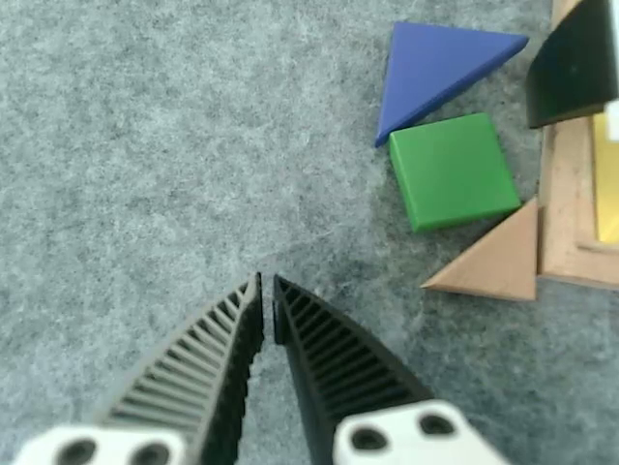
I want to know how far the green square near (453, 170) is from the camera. Approx. 14.7 centimetres
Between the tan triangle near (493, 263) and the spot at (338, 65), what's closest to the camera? The tan triangle near (493, 263)
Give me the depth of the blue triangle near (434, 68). Approx. 15.6 centimetres
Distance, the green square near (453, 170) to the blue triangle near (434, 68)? Approx. 3.8 centimetres
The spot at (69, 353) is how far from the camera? Approx. 14.8 centimetres
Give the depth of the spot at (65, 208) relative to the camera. Approx. 16.0 centimetres
